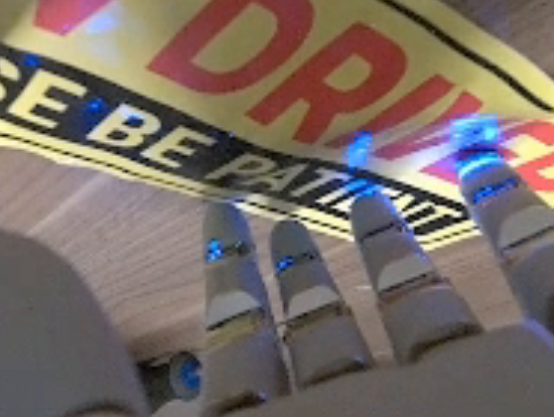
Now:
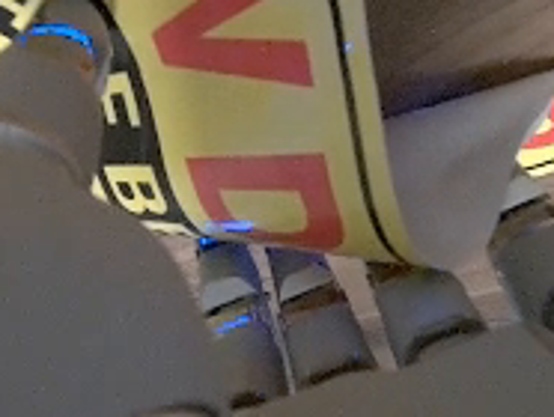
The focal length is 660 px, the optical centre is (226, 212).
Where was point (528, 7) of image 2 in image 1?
out of view
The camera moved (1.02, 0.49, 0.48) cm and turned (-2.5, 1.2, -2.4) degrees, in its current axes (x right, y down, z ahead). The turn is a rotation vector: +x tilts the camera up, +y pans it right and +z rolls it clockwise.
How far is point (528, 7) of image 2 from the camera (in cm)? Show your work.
Match in image 1: out of view, so can't triangulate
Depth by eye ~ 14.3 cm
